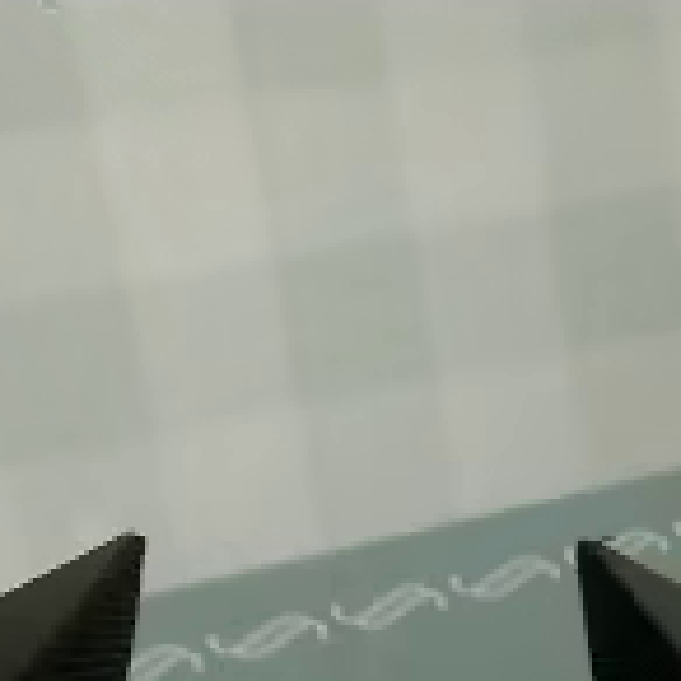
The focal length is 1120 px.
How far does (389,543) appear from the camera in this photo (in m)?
0.308

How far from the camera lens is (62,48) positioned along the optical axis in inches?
11.18

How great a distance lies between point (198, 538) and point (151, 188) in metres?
0.093

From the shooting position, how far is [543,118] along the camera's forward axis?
30.9 centimetres

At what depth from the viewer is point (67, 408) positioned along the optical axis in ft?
0.954

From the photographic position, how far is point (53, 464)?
29.1cm

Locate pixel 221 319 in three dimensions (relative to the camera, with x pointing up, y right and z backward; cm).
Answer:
(0.5, -3.1, -29.6)

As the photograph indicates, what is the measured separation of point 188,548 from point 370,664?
0.061 metres

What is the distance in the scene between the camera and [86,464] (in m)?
0.292

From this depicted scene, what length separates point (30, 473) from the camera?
29.0 cm

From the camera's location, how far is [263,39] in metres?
0.293

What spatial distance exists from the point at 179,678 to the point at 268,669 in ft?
0.079

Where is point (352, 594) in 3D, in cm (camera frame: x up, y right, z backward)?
(-7.0, 0.3, -30.7)

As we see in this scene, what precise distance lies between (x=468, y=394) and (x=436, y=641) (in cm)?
7.1

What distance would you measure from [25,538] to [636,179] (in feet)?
0.632

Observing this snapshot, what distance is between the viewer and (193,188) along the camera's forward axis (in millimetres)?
293

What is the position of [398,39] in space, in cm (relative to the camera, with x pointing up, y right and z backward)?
(7.9, 1.5, -30.0)

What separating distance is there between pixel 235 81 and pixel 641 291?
12.7 centimetres
